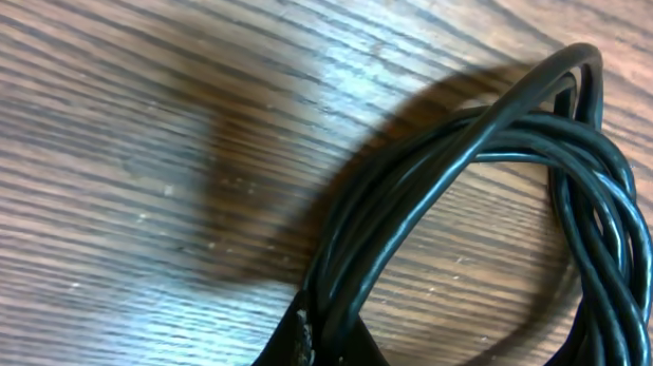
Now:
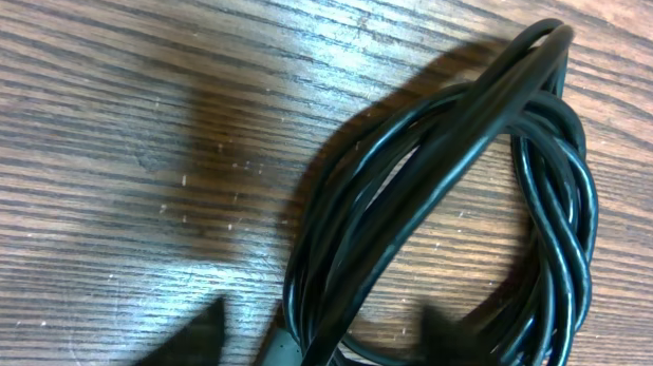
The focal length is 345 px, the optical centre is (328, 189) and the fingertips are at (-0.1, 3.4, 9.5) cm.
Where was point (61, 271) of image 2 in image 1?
[20, 273]
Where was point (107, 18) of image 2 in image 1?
[111, 14]
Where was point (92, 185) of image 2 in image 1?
[70, 184]
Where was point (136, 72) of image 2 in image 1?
[135, 72]
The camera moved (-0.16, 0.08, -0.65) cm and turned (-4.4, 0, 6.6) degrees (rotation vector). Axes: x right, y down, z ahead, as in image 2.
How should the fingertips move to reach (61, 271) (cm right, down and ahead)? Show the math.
In image 1: (20, 273)
Lens distortion: small
Without the rotation = (20, 273) rotated by (4.4, 0, -6.6) degrees = (36, 279)
Disparity in x = 36 − 61 = -25 px
Pixels from centre = 36 − 328 = -292 px
Depth = (focal length × move right − pixels from centre × move ahead) ÷ disparity = (345 × (-0.16) − (-292) × (-0.65)) ÷ (-25) = (-55.2 − 189.8) ÷ (-25) = -245 ÷ (-25) = 9.8 cm
Right of the camera = (x − centre x) × depth ÷ focal length = (61 − 328) × 9.8 ÷ 345 = -7.6 cm
Down from the camera = (y − centre y) × depth ÷ focal length = (271 − 189) × 9.8 ÷ 345 = 2.3 cm
Offset = (right, down, depth) − fingertips = (-7.6, 2.3, 9.8) − (-0.1, 3.4, 9.5) = (-7.5, -1.1, 0.3) cm
Between the fingers? no
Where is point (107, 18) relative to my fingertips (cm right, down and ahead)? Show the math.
In image 1: (111, 14)
Lens distortion: small
Without the rotation = (111, 14) rotated by (4.4, 0, -6.6) degrees = (81, 7)
Disparity in x = 81 − 107 = -26 px
Pixels from centre = 81 − 328 = -247 px
Depth = (focal length × move right − pixels from centre × move ahead) ÷ disparity = (345 × (-0.16) − (-247) × (-0.65)) ÷ (-26) = (-55.2 − 160.55) ÷ (-26) = -215.75 ÷ (-26) = 8.3 cm
Right of the camera = (x − centre x) × depth ÷ focal length = (107 − 328) × 8.3 ÷ 345 = -5.3 cm
Down from the camera = (y − centre y) × depth ÷ focal length = (18 − 189) × 8.3 ÷ 345 = -4.1 cm
Offset = (right, down, depth) − fingertips = (-5.3, -4.1, 8.3) − (-0.1, 3.4, 9.5) = (-5.2, -7.5, -1.2) cm
Between the fingers? no
